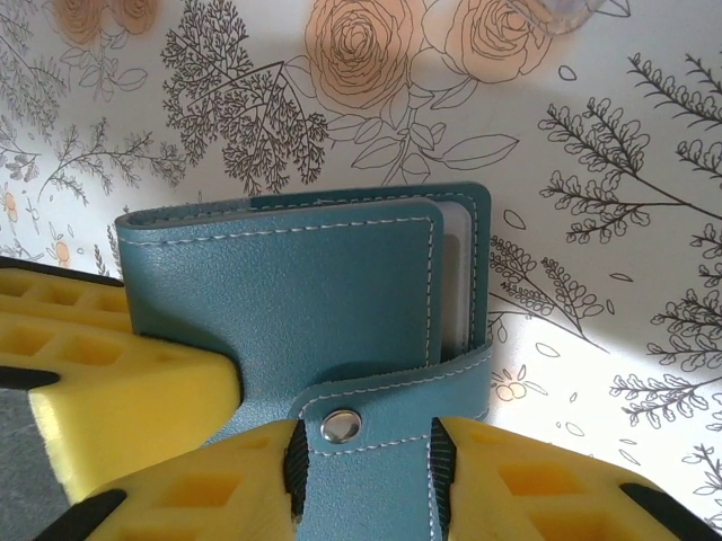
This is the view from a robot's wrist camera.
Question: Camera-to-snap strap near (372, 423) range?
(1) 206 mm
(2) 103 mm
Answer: 2

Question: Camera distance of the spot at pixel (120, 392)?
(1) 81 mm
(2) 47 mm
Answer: 1

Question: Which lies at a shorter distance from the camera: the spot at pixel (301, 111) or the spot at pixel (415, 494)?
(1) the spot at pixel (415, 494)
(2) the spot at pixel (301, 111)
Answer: 1

